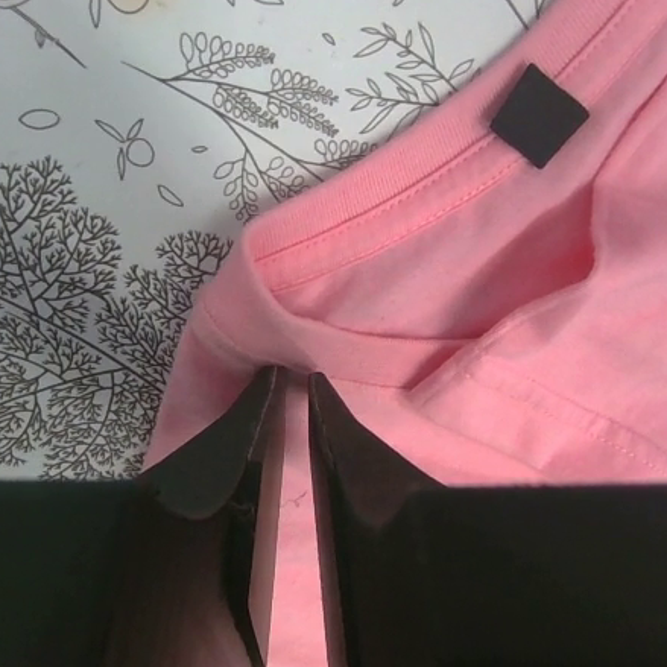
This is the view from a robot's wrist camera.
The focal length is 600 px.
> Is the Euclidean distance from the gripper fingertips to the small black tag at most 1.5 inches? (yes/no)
no
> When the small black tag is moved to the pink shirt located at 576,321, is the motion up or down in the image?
down
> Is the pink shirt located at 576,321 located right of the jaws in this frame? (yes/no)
yes
